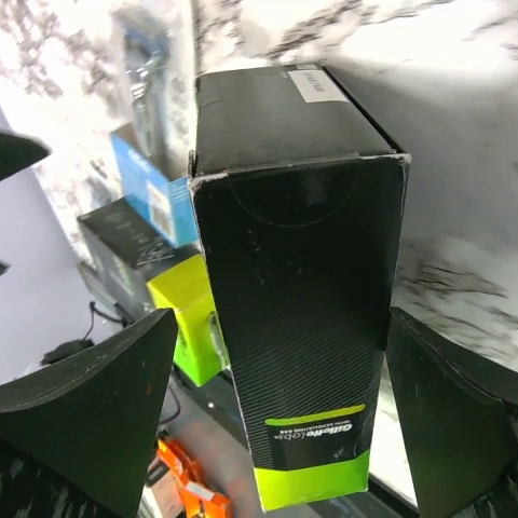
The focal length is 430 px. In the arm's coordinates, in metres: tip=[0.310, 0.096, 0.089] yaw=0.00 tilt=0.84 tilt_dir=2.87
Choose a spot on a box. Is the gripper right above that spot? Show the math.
Box: at (292, 270)
Where the gripper would land: (278, 317)
Gap right in the picture ≈ 0.014 m
Gap up in the picture ≈ 0.033 m
Picture right, in the arm's axes = (cos(yaw), sin(yaw)) = (cos(0.00), sin(0.00)) = (1.000, 0.000)
Picture up, in the arm's axes = (-sin(yaw), cos(yaw)) = (0.000, 1.000)
Move = gap right × picture right + gap up × picture up = 0.014 × (1.000, 0.000) + 0.033 × (0.000, 1.000) = (0.014, 0.033) m
New position = tip + move = (0.310, 0.096) + (0.014, 0.033) = (0.324, 0.129) m
Distance to move = √(0.014² + 0.033²) = 0.036 m
Lined up (within 0.02 m)? 0.036 ≥ 0.02, so no
